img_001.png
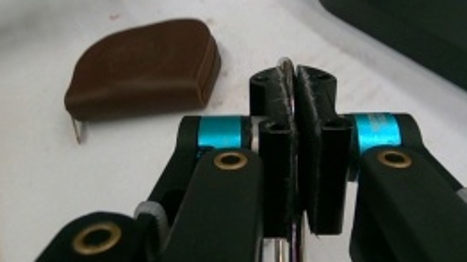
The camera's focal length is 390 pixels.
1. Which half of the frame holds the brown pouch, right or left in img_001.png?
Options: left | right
left
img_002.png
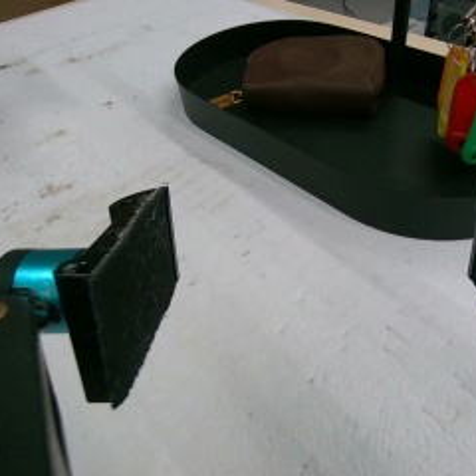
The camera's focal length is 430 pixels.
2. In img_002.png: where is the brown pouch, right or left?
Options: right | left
right
